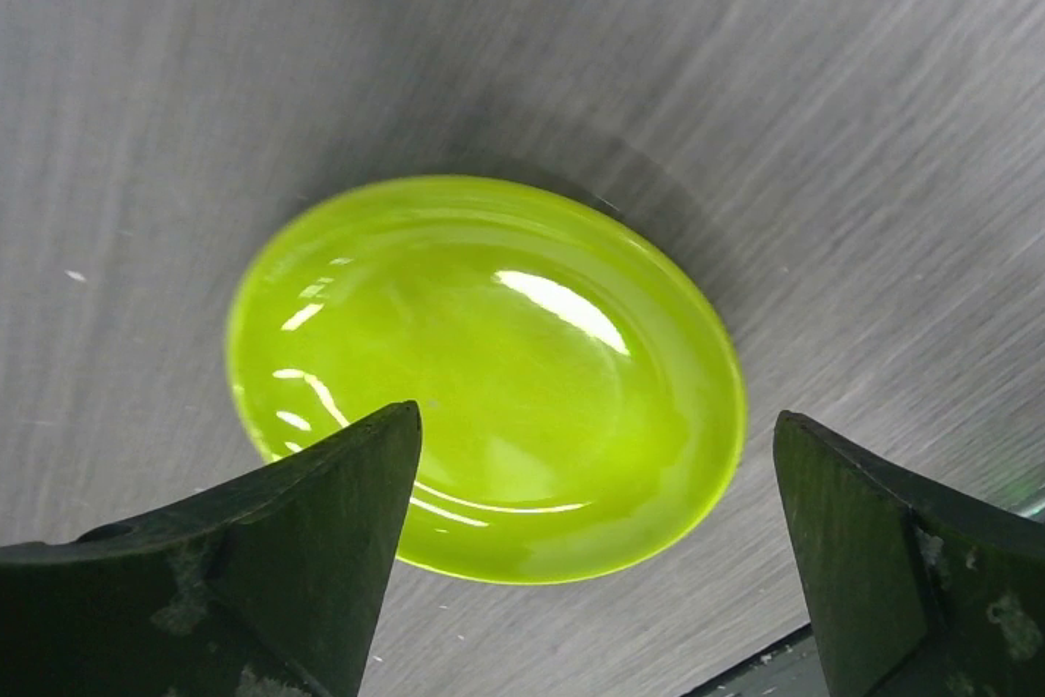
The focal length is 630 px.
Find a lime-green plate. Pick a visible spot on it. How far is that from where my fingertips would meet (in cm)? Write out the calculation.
Where the fingertips would meet: at (592, 425), depth: about 14.9 cm
Lime-green plate: at (457, 293), depth: about 17.8 cm
Forward = object depth - fingertip depth = 17.8 - 14.9 = 2.9 cm
Right of the fingertips: about -3.9 cm
Down from the fingertips: about -3.4 cm
Total distance = sqrt(forward^2 + right^2 + down^2) = sqrt(2.9^2 + (-3.9)^2 + (-3.4)^2) = 5.9 cm
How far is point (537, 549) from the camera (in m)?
0.23
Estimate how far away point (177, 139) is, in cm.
16.3
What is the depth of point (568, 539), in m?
0.23
